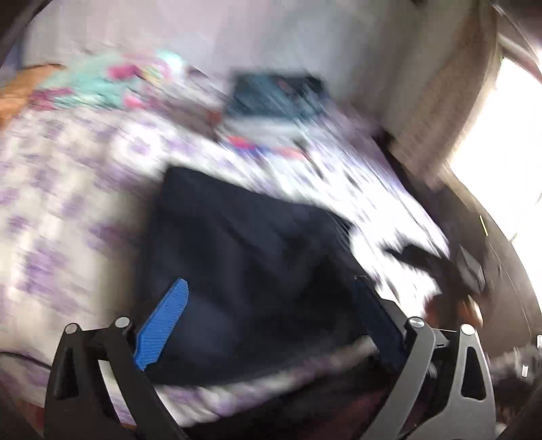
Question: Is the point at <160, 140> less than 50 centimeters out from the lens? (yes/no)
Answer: yes

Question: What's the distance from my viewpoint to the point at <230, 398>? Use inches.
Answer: roughly 5.6 inches

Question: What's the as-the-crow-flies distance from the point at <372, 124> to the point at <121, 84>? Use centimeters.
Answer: roughly 108.2 centimeters

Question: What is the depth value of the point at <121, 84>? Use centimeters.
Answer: roughly 33.0 centimeters

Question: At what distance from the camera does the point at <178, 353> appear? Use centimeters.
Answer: roughly 13.2 centimeters

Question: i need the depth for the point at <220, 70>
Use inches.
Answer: roughly 27.3 inches

